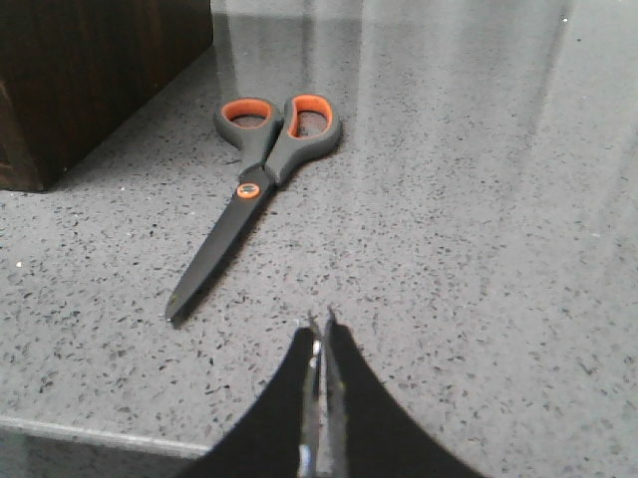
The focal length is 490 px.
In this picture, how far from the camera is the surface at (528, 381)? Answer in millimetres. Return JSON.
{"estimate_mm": 157}
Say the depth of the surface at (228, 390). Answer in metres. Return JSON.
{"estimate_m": 0.154}
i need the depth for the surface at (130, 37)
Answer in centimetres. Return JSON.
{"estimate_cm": 30.0}
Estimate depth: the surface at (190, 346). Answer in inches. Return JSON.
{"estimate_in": 6.6}
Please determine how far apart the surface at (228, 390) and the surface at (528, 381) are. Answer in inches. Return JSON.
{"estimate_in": 3.8}
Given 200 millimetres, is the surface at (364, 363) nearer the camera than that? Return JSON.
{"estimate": true}
